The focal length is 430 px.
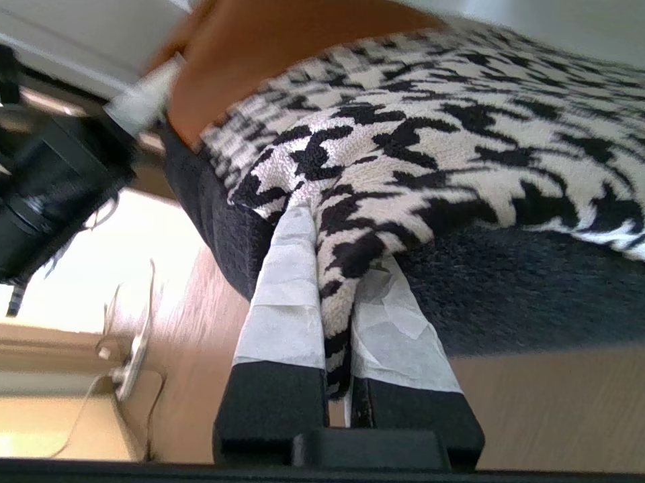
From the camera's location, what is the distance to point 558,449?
1.894 ft

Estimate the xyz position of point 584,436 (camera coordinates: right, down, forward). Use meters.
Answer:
(0.321, 0.242, 0.561)

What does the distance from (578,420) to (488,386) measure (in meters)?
0.12

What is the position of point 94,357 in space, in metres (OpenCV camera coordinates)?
(-0.902, 0.457, 1.618)

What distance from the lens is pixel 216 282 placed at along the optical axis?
1.32 m

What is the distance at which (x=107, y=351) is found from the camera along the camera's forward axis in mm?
1654

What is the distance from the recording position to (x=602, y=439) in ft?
1.80

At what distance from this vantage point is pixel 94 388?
64.68 inches

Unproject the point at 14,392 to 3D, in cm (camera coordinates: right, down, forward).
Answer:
(-111.8, 55.0, 145.3)

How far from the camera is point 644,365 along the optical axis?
21.13 inches

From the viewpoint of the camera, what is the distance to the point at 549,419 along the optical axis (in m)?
0.59

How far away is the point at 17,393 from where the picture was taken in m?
1.46

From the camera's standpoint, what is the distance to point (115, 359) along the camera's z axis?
1.68 m
